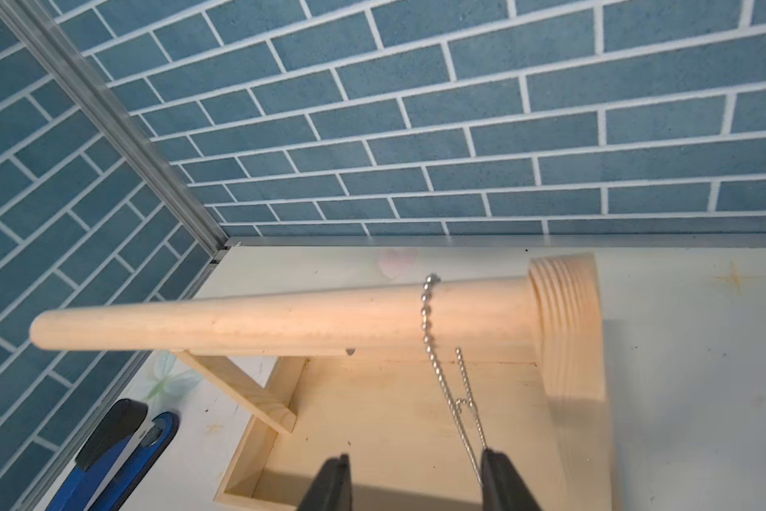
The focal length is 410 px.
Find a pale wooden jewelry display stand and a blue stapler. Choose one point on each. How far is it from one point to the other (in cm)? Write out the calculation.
Pale wooden jewelry display stand: at (360, 404), depth ≈ 39.3 cm
Blue stapler: at (100, 483), depth ≈ 39.8 cm
Offset in the image plane ≈ 26.4 cm
Depth offset = 39.8 − 39.3 = 0.5 cm
Straight-line distance = √(offset in the image plane² + depth offset²) = √(26.4² + 0.5²) = 26.4 cm
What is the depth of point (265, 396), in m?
0.367
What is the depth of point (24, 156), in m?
0.505
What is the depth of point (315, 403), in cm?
41.0
